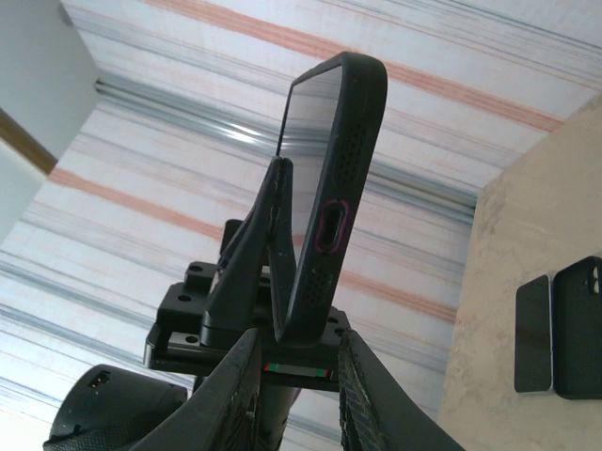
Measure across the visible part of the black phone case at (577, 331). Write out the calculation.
Real size ≈ 15.0 cm
Edges: (577, 262), (577, 398)
Apparent size = 398 - 262 = 136 px
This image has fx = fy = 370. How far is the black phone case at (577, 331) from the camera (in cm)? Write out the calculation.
Depth = focal length * real size / apparent size = 370 * 15.0 / 136 = 40.8 cm
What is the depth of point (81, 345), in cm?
72.1
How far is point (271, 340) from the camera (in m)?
0.17
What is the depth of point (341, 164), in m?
0.08
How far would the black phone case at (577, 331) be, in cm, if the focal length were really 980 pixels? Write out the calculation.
Depth = focal length * real size / apparent size = 980 * 15.0 / 136 = 108.1 cm
